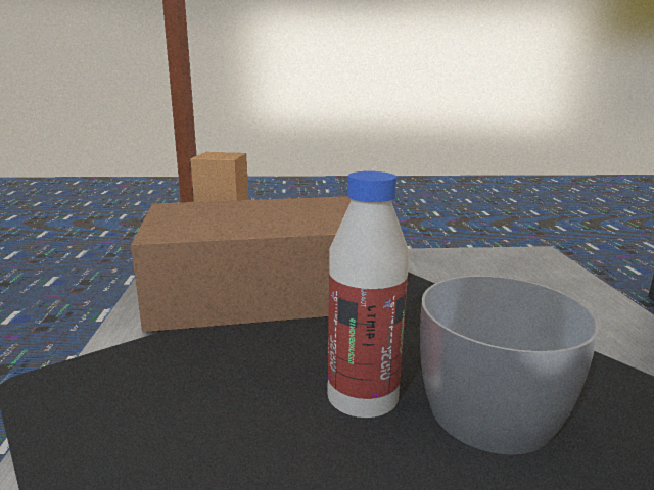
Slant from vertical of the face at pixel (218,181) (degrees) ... 0°
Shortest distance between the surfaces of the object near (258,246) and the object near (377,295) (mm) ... 95 mm
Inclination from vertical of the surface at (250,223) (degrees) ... 90°
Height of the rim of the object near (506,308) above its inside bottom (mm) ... 76 mm
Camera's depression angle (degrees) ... 20°
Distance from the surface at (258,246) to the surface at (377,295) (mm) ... 160 mm
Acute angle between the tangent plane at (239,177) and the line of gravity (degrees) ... 0°
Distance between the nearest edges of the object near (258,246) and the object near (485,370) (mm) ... 106 mm
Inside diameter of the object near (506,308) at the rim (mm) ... 102 mm
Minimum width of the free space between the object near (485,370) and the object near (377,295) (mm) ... 10 mm
